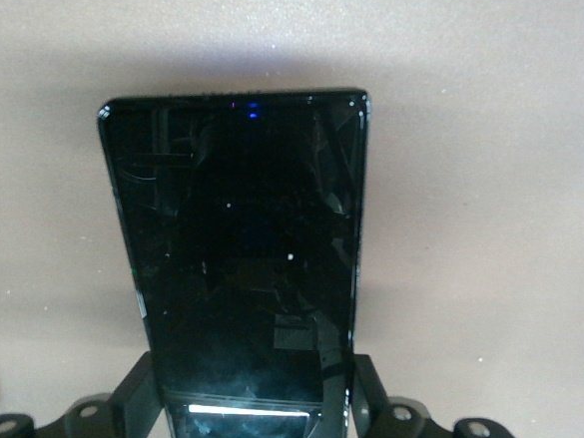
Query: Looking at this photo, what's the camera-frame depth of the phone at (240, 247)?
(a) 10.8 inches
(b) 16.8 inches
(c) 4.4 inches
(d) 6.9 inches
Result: (c)
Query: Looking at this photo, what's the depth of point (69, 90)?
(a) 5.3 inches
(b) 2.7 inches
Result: (a)
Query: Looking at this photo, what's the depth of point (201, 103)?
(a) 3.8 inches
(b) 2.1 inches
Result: (a)
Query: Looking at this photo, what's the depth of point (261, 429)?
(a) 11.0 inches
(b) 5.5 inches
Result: (b)
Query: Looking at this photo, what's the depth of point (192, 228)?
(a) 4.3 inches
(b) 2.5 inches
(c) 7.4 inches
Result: (a)
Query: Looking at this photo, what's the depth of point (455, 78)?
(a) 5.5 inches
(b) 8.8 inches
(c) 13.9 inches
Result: (a)
